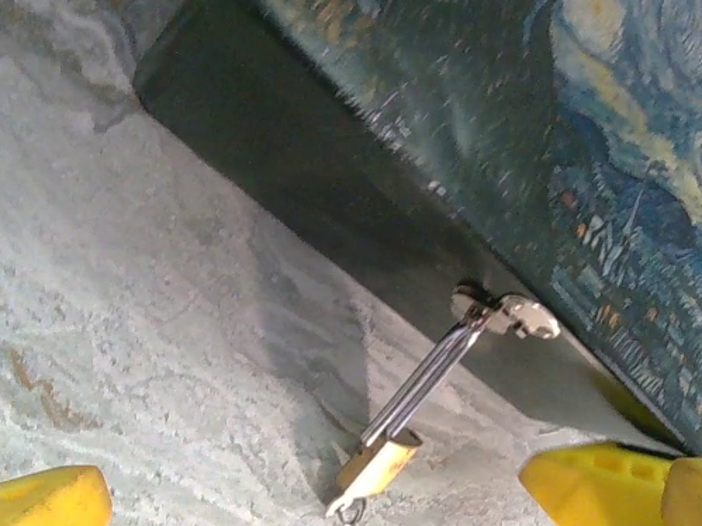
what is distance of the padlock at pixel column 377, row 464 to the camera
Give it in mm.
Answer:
Roughly 202 mm
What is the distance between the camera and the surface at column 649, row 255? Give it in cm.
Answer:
Roughly 18.2 cm
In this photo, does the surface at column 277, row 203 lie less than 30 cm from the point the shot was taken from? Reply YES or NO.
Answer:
YES
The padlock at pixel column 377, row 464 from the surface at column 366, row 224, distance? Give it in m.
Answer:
Roughly 0.094 m
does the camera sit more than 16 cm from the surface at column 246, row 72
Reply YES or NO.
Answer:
NO
